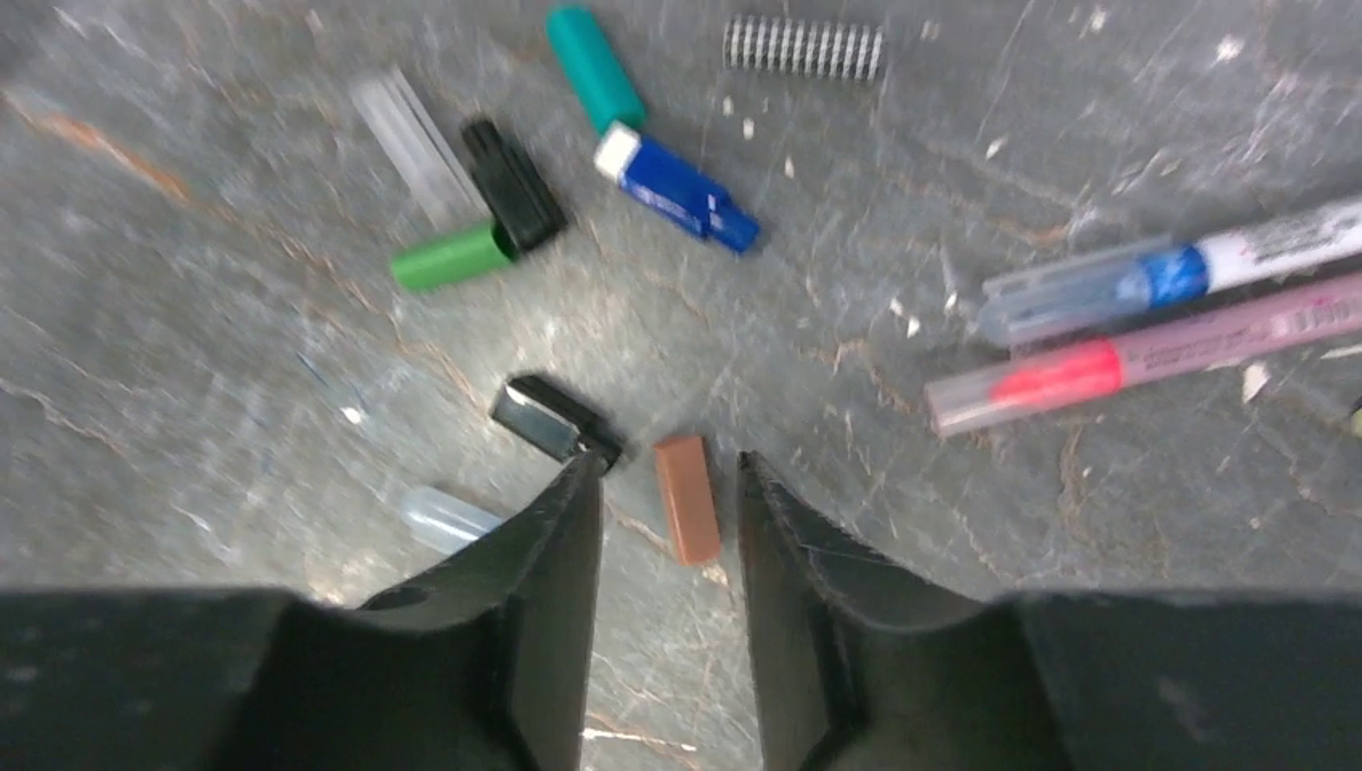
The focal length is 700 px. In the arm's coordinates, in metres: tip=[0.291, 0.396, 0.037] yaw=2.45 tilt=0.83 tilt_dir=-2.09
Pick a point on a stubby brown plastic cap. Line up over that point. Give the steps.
Stubby brown plastic cap: at (683, 473)
Where the gripper would land: (686, 450)
Offset right in the picture ≈ -0.001 m
Offset up in the picture ≈ -0.006 m
Picture right, in the arm's axes = (cos(yaw), sin(yaw)) = (cos(2.45), sin(2.45)) = (-0.770, 0.638)
Picture up, in the arm's axes = (-sin(yaw), cos(yaw)) = (-0.638, -0.770)
Move = offset right × picture right + offset up × picture up = -0.001 × (-0.770, 0.638) + (-0.006) × (-0.638, -0.770) = (0.005, 0.004) m
New position = tip + move = (0.291, 0.396) + (0.005, 0.004) = (0.296, 0.400) m
Distance to move = √(0.005² + 0.004²) = 0.006 m
Already lined up (within 0.02 m)? 0.006 < 0.02, so yes
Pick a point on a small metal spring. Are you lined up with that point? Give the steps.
Small metal spring: at (819, 48)
Where the gripper would land: (686, 450)
Offset right in the picture ≈ 0.031 m
Offset up in the picture ≈ 0.093 m
Picture right, in the arm's axes = (cos(yaw), sin(yaw)) = (cos(2.45), sin(2.45)) = (-0.770, 0.638)
Picture up, in the arm's axes = (-sin(yaw), cos(yaw)) = (-0.638, -0.770)
Move = offset right × picture right + offset up × picture up = 0.031 × (-0.770, 0.638) + 0.093 × (-0.638, -0.770) = (-0.083, -0.052) m
New position = tip + move = (0.291, 0.396) + (-0.083, -0.052) = (0.208, 0.344) m
Distance to move = √((-0.083)² + (-0.052)²) = 0.098 m
Lined up (within 0.02 m)? 0.098 ≥ 0.02, so no
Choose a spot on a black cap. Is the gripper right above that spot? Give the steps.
Black cap: at (503, 172)
Where the gripper would land: (686, 450)
Offset right in the picture ≈ -0.043 m
Offset up in the picture ≈ 0.067 m
Picture right, in the arm's axes = (cos(yaw), sin(yaw)) = (cos(2.45), sin(2.45)) = (-0.770, 0.638)
Picture up, in the arm's axes = (-sin(yaw), cos(yaw)) = (-0.638, -0.770)
Move = offset right × picture right + offset up × picture up = -0.043 × (-0.770, 0.638) + 0.067 × (-0.638, -0.770) = (-0.010, -0.079) m
New position = tip + move = (0.291, 0.396) + (-0.010, -0.079) = (0.281, 0.317) m
Distance to move = √((-0.010)² + (-0.079)²) = 0.080 m
Lined up (within 0.02 m)? 0.080 ≥ 0.02, so no
